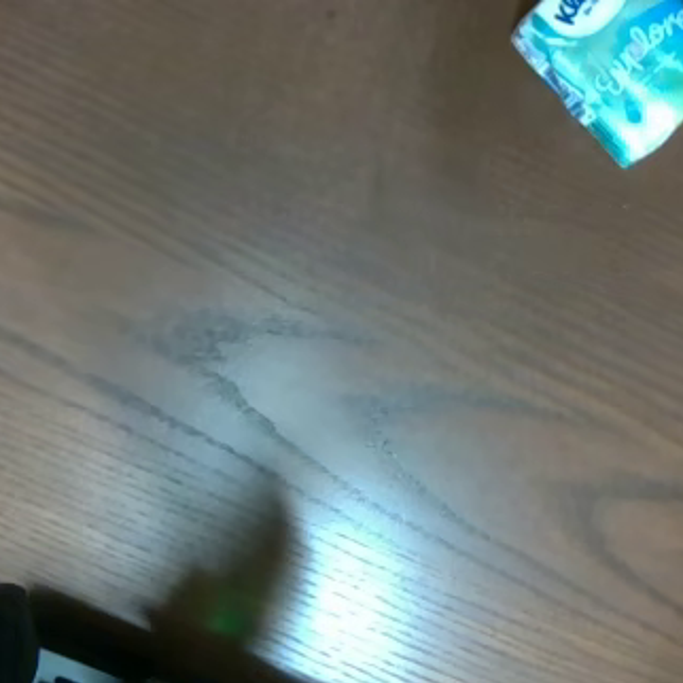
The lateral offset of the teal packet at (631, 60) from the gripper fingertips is 4.2 inches to the right.
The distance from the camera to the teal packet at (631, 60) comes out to 10.6 inches.
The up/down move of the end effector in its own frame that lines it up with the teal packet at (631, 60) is 2.7 inches up.
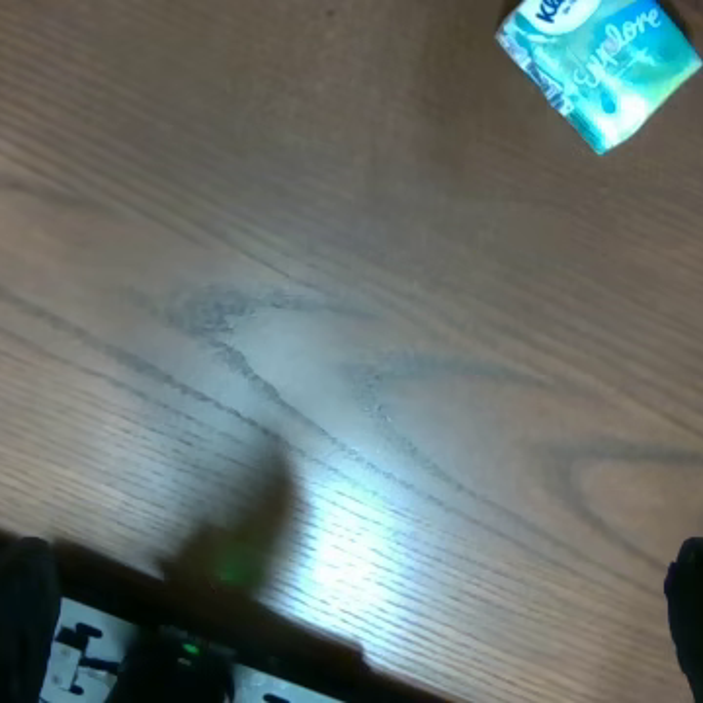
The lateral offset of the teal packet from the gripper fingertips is 4.2 inches to the right.
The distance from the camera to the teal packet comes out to 10.6 inches.
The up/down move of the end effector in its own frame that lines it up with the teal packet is 2.7 inches up.
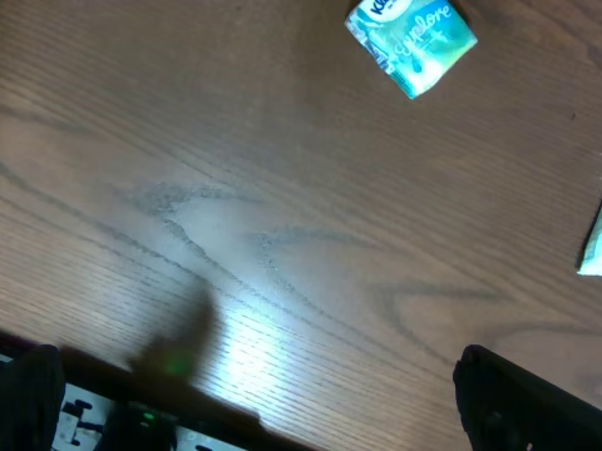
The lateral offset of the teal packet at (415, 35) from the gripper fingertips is 4.2 inches to the right.
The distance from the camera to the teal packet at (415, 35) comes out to 10.6 inches.
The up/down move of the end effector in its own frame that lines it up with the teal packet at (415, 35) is 2.7 inches up.
